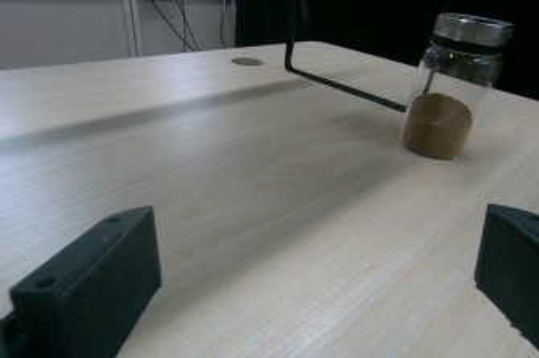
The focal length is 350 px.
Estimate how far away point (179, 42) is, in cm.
167.1
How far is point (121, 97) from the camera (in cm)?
35.2
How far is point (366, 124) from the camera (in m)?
0.355
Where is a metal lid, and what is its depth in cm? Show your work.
Location: (465, 28)
Opposite edges: (436, 23), (511, 36)
Span in the image = sqrt((511 - 436)^2 + (36 - 23)^2) = 76 px
True span: about 5.2 cm
Distance = focal length * true span / span in the image = 350 * 5.2 / 76 = 23.9 cm
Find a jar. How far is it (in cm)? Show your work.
Location: (459, 68)
Opposite edges: (417, 72), (485, 95)
Span in the image = sqrt((485 - 417)^2 + (95 - 72)^2) = 72 px
True span: about 5.6 cm
Distance = focal length * true span / span in the image = 350 * 5.6 / 72 = 27.2 cm
